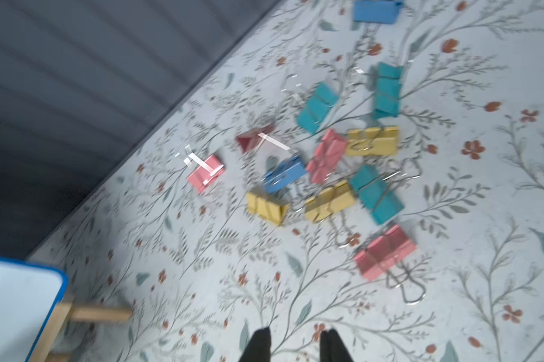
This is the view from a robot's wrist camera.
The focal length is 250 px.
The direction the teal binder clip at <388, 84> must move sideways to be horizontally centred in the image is left.
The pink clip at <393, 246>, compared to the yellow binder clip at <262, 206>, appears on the right side in the image.
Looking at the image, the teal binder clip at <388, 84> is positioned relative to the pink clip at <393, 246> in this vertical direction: up.
